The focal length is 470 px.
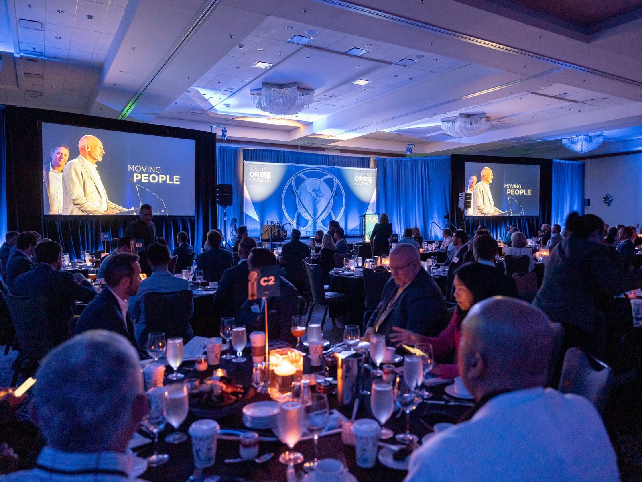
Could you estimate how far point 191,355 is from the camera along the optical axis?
2602 millimetres

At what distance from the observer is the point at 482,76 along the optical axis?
8.85m

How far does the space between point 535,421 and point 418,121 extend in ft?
40.4

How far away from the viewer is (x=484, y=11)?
5491 millimetres

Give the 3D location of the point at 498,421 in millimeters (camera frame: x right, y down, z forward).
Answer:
(376, 382, 983)

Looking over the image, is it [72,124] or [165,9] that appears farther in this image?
[72,124]

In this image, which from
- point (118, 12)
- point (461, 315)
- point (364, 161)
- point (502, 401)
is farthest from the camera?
point (364, 161)

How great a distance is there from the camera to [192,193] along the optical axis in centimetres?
1133

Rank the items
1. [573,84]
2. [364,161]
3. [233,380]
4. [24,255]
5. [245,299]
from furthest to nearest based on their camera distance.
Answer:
[364,161] > [573,84] > [24,255] > [245,299] > [233,380]

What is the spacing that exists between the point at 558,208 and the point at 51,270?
62.7ft

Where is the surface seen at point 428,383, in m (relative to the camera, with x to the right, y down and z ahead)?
(0.49, 0.65, 2.12)

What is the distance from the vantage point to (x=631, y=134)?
15111 millimetres

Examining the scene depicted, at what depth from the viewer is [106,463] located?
0.92 meters

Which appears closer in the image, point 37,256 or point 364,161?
point 37,256

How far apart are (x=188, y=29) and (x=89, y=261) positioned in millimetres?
3874

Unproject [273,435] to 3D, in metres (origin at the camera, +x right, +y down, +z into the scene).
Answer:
(-0.17, 0.69, 1.66)

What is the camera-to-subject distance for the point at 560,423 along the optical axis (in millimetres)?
1019

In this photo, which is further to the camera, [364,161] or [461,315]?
[364,161]

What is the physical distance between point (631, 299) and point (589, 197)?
1690 cm

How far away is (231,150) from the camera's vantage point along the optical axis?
14477mm

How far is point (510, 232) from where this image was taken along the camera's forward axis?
43.2 ft

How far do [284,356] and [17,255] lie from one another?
4.21 metres

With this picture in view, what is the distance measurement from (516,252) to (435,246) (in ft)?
20.9
